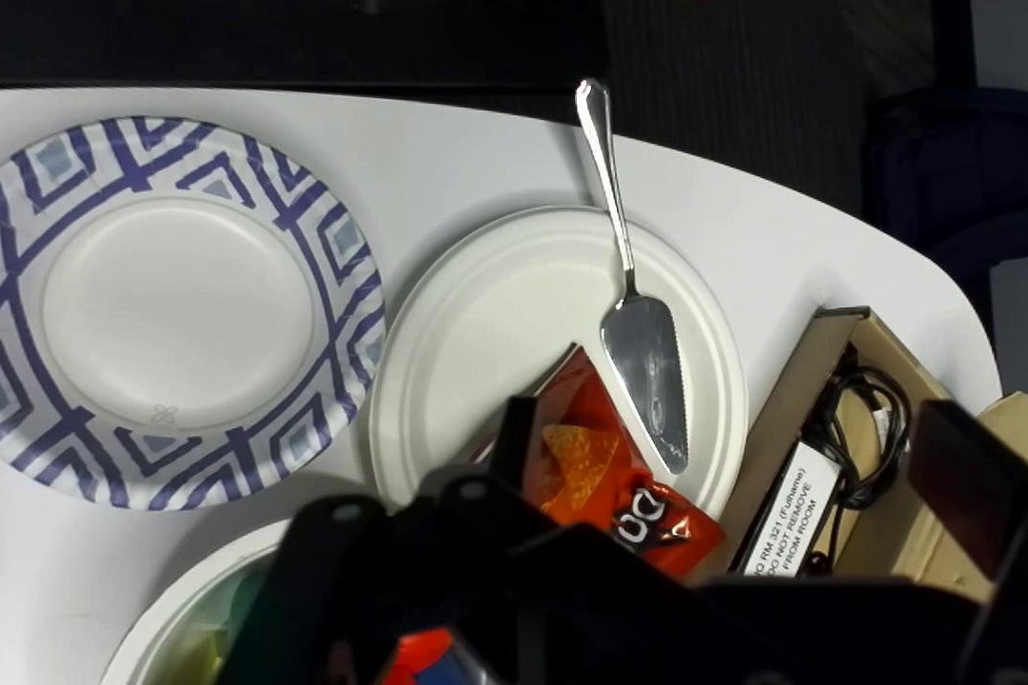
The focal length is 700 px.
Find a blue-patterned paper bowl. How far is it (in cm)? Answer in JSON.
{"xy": [180, 304], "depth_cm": 29.2}
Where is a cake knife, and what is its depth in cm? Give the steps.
Pixel: (645, 371)
Edge pixels: (598, 81), (657, 455)
Span in the image = √((657 − 598)² + (455 − 81)²) = 379 px
Real span ≈ 20.5 cm
Distance = focal length × real span ÷ span in the image = 700 × 20.5 ÷ 379 = 37.9 cm
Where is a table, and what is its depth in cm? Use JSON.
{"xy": [769, 248], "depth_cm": 45.3}
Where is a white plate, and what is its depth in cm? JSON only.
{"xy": [474, 324], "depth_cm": 34.6}
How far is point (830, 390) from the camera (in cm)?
44.7
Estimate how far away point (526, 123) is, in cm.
37.4
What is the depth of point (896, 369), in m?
0.452
